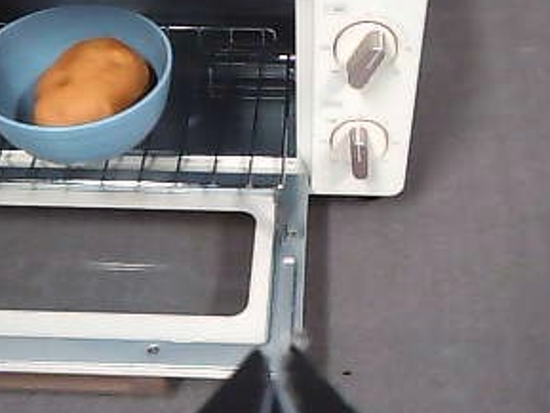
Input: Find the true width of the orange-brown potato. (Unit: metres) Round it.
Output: 0.07 metres
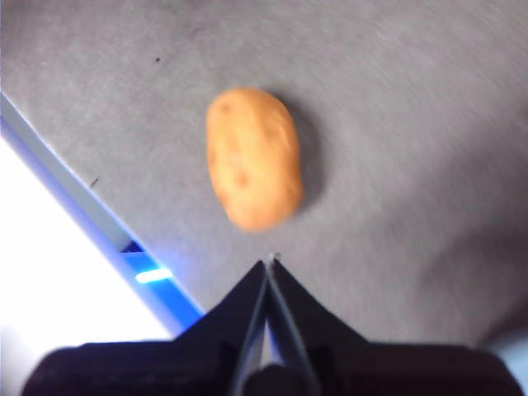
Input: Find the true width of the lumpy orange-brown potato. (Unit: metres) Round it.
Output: 0.06 metres
